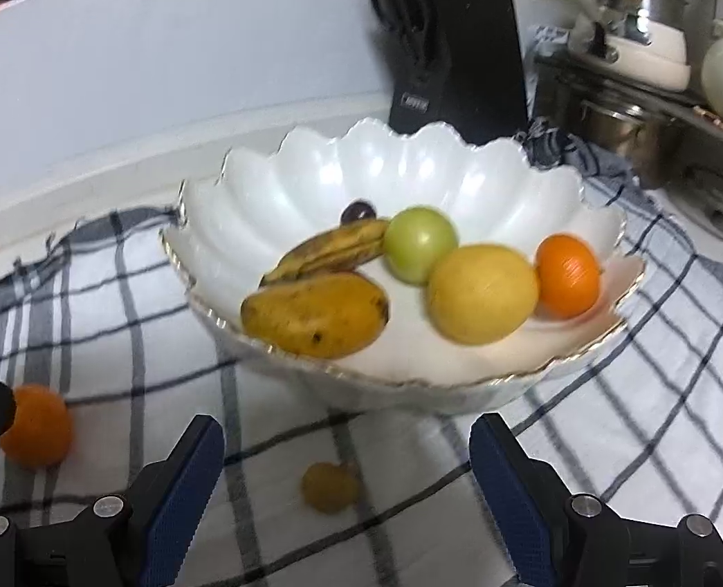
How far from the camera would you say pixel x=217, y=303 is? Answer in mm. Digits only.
207

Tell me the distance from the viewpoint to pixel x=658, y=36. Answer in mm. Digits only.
348

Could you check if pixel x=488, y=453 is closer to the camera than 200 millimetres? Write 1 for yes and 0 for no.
1

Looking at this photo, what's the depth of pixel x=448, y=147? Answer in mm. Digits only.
347

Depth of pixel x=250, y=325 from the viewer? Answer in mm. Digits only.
207

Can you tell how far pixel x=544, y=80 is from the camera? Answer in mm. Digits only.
493

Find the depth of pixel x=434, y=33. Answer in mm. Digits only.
354

